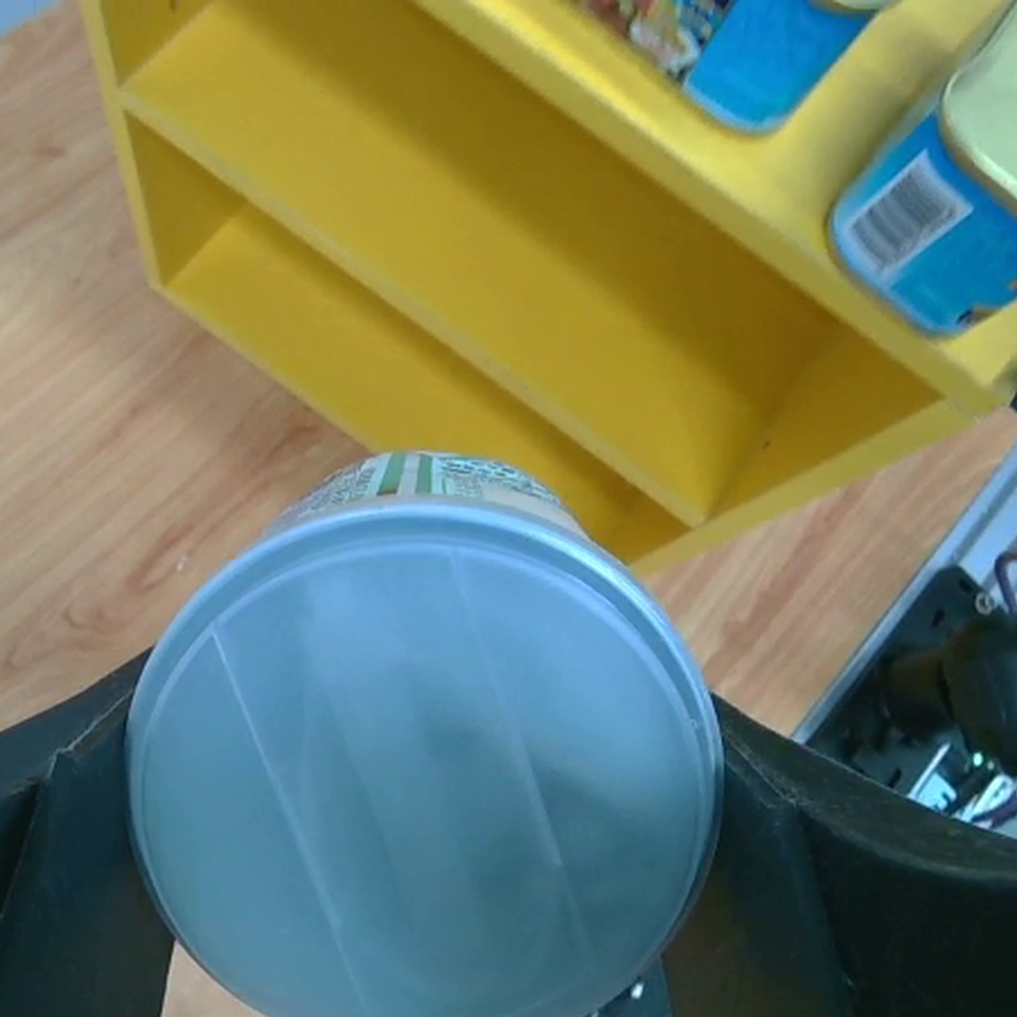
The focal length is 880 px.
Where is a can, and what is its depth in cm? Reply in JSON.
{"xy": [427, 738], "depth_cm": 9.3}
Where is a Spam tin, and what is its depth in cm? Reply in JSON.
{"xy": [747, 57], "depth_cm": 21.8}
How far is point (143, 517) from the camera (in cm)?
53.4
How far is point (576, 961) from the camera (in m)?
0.10
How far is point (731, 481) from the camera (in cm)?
39.0
